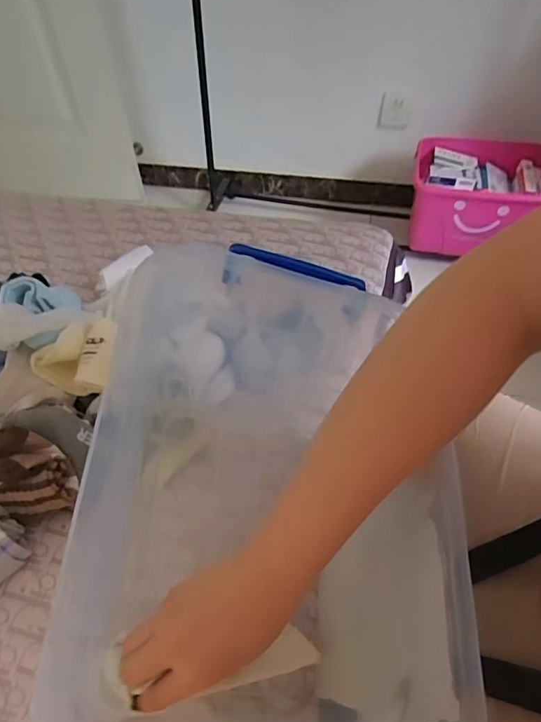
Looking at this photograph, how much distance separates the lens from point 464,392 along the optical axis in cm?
27.2

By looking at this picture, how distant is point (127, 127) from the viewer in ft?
4.81

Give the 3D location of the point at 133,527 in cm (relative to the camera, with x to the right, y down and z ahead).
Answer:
(-13.2, 16.3, 40.8)

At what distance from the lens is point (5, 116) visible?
1.47 m

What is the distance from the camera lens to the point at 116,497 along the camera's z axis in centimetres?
41.2

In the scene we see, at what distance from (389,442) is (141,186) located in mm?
1537

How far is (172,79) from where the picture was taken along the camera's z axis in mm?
1326

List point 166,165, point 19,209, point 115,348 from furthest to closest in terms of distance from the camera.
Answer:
point 166,165 → point 19,209 → point 115,348

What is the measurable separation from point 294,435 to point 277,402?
0.05m

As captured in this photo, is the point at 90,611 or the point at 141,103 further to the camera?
the point at 141,103

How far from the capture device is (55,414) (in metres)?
0.41

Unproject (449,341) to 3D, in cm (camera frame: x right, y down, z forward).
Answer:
(10.4, -0.6, 27.8)

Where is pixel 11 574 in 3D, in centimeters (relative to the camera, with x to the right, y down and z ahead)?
(-23.2, 19.3, 37.1)

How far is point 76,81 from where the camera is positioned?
1367 mm

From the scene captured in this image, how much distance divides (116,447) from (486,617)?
0.38 m

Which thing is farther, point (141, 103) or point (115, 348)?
point (141, 103)

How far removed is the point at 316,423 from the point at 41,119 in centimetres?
141.2

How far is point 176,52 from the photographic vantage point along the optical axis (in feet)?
4.12

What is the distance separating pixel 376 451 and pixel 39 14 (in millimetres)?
1391

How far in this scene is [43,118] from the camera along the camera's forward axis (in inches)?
57.62

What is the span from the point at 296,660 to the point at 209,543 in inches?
5.02

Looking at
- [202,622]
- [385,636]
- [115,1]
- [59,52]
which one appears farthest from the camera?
[59,52]

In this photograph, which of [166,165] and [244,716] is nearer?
[244,716]
